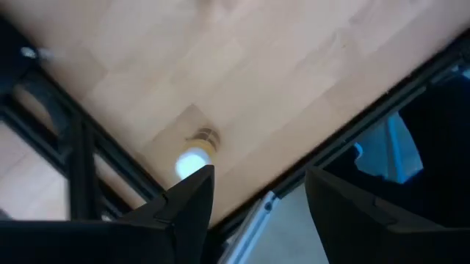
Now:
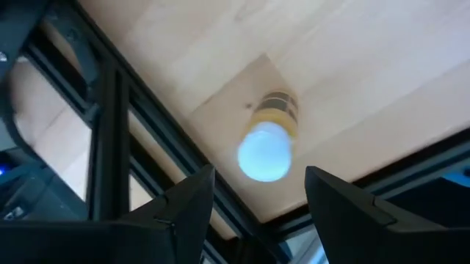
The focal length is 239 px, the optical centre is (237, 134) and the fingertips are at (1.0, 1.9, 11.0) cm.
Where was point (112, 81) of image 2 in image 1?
[80, 131]
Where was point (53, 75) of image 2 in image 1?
[23, 129]
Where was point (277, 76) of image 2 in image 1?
[203, 117]
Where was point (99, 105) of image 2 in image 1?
[70, 151]
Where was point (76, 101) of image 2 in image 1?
[46, 149]
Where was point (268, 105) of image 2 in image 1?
[196, 137]
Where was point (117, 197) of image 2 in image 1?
[95, 216]
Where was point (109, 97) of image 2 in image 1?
[78, 144]
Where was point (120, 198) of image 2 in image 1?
[96, 217]
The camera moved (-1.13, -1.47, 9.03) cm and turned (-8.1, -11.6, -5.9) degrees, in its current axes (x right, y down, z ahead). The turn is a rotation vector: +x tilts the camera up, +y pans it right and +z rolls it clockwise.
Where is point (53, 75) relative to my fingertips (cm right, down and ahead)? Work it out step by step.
In image 1: (23, 129)
Lens distortion: small
With the camera's turn undone = (23, 129) rotated by (8.1, 11.6, 5.9) degrees = (98, 81)
Shift in x = 98 - 53 = 45 px
Pixels from centre = 98 - 237 = -139 px
Depth = (focal length * move right - pixels from centre * move ahead) / shift = (239 * (-1.13) - (-139) * 9.03) / 45 = (-270.07 - (-1255.17)) / 45 = 985.1 / 45 = 21.9 cm
Right of the camera ~ -17.1 cm
Down from the camera ~ -5.5 cm
Offset = (right, down, depth) - fingertips = (-17.1, -5.5, 21.9) - (1.0, 1.9, 11.0) = (-18.1, -7.4, 10.9) cm
Between the fingers? no
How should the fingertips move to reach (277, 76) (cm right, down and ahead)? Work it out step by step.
In image 1: (203, 117)
Lens distortion: small
With the camera's turn undone = (203, 117) rotated by (8.1, 11.6, 5.9) degrees = (255, 82)
Shift in x = 255 - 277 = -22 px
Pixels from centre = 255 - 237 = 18 px
Depth = (focal length * move right - pixels from centre * move ahead) / shift = (239 * (-1.13) - 18 * 9.03) / (-22) = (-270.07 - 162.54) / (-22) = -432.61 / (-22) = 19.7 cm
Right of the camera = (x - centre x) * depth / focal length = (277 - 237) * 19.7 / 239 = 3.3 cm
Down from the camera = (y - centre y) * depth / focal length = (76 - 134) * 19.7 / 239 = -4.8 cm
Offset = (right, down, depth) - fingertips = (3.3, -4.8, 19.7) - (1.0, 1.9, 11.0) = (2.3, -6.7, 8.7) cm
Between the fingers? no
